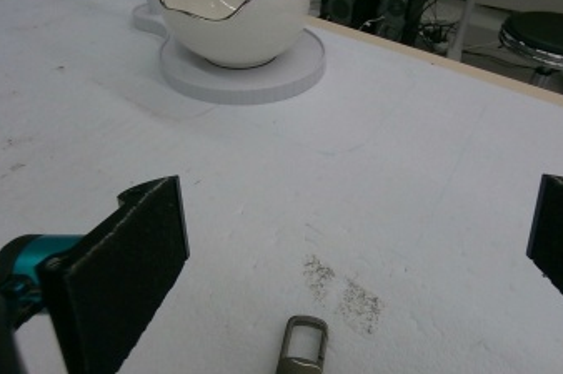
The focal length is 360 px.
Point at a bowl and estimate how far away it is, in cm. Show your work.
Position in the image: (234, 15)
Endpoints: (165, 21), (303, 21)
Size in the image = 303 − 165 = 138 px
Real size ≈ 11.7 cm
Distance = focal length × real size ÷ size in the image = 360 × 11.7 ÷ 138 = 30.5 cm
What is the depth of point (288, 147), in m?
0.285
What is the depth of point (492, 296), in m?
0.202
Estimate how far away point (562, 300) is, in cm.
20.3
